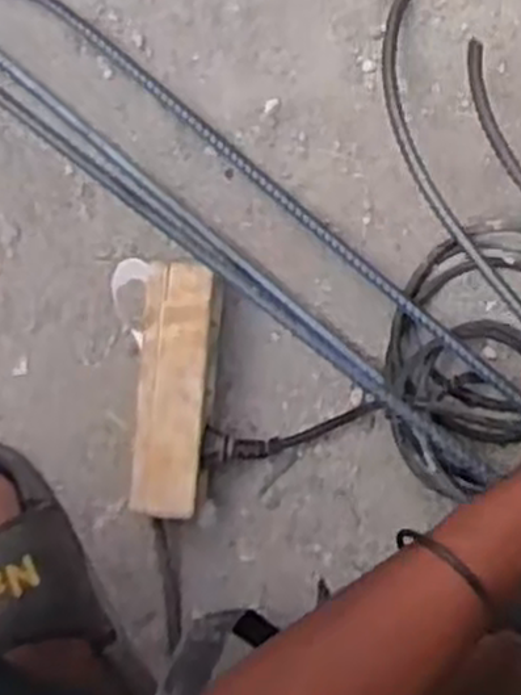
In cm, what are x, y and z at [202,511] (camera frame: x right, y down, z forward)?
(-3.6, 10.5, 68.5)

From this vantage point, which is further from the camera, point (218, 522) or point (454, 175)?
point (218, 522)

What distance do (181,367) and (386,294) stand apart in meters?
0.14

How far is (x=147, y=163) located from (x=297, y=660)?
14.58 inches

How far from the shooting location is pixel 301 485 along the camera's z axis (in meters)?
0.68

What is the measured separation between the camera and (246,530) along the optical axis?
27.19 inches

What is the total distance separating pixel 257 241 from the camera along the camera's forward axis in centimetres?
65.3

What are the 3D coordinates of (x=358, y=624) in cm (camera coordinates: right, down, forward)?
(4.1, 10.8, 41.6)

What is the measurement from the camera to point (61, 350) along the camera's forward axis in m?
0.71

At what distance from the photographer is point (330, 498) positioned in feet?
2.24

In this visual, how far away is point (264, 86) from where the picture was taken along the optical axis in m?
0.64

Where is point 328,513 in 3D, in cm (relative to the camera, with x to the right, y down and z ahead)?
(4.7, 10.8, 68.6)

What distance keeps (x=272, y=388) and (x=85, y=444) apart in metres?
0.14

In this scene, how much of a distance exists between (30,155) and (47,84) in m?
0.05

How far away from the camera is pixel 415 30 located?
0.60 meters

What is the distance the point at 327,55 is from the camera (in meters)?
0.62

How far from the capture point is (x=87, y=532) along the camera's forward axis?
2.328 feet

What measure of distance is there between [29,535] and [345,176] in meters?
0.30

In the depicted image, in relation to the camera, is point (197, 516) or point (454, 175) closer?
point (454, 175)

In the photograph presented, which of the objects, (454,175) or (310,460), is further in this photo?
(310,460)

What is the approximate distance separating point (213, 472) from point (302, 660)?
281 millimetres
